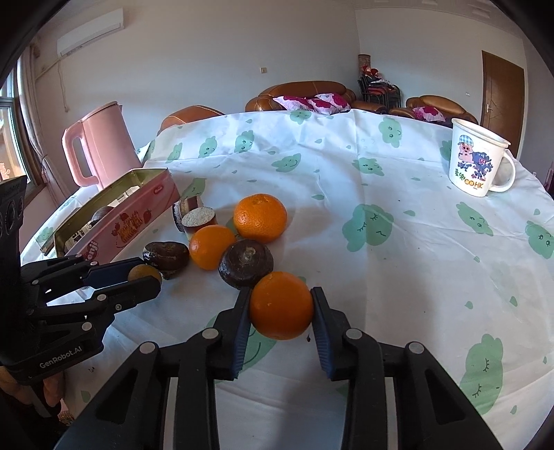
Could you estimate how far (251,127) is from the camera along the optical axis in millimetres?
397

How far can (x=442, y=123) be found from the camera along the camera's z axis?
6.957 ft

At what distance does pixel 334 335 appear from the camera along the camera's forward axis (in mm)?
78

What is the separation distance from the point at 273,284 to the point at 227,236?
0.07 meters

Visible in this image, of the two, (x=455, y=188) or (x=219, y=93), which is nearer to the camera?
(x=455, y=188)

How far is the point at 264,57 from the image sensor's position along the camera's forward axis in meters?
2.13

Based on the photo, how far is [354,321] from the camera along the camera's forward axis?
0.401 ft

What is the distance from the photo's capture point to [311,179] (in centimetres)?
26.8

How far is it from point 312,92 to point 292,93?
0.37m

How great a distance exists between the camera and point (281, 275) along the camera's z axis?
11.1 cm

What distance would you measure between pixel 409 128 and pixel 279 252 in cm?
33.8

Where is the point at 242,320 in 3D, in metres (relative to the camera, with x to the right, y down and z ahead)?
(-0.017, 0.037, 0.091)

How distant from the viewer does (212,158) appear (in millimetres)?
390

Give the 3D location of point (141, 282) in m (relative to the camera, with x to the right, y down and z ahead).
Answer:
(-0.098, 0.031, 0.126)

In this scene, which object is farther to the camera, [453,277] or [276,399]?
[453,277]

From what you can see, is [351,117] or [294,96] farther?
[294,96]

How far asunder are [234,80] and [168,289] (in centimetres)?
288.0

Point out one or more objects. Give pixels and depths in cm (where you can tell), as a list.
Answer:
- orange (281, 305): 9.7 cm
- white cartoon mug (475, 161)
- pink kettle (100, 149)
- table (398, 277): 14.0 cm
